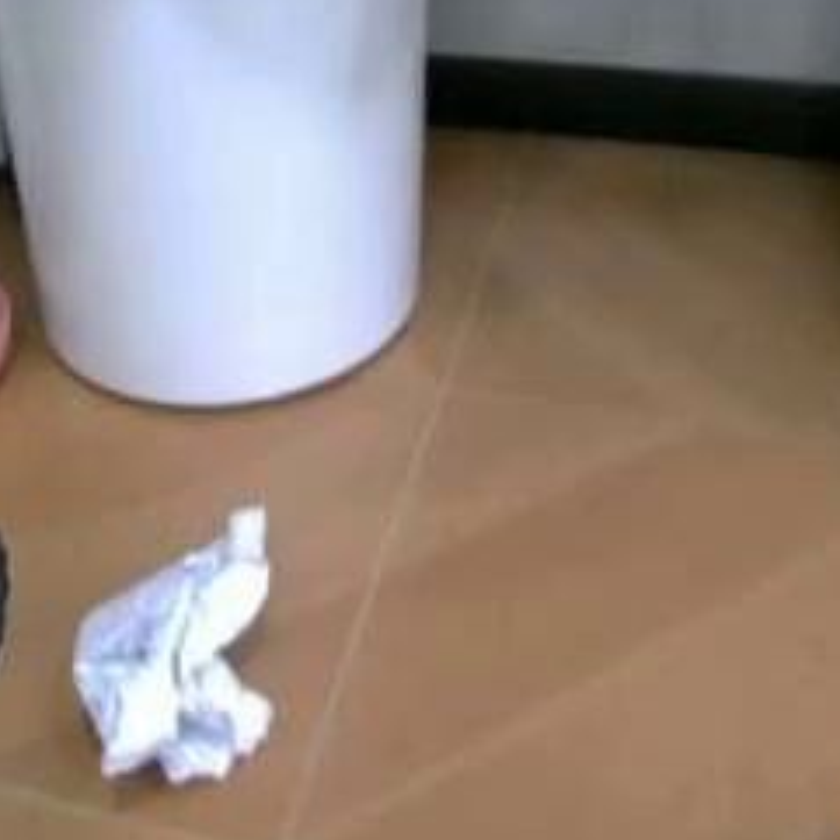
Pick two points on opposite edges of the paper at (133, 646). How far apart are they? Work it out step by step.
Physical span ≈ 9.2 cm
Opposite edges: (74, 648), (230, 644)
Apparent span = √((230 − 74)² + (648 − 644)²) = 156 px
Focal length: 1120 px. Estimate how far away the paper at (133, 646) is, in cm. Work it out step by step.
Distance = focal length × physical span ÷ apparent span = 1120 × 9.2 ÷ 156 = 66.1 cm
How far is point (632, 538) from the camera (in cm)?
78.4
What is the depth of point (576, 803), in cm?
63.2
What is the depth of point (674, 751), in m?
0.654
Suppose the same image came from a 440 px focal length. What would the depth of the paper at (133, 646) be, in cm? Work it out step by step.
Distance = focal length × physical span ÷ apparent span = 440 × 9.2 ÷ 156 = 25.9 cm
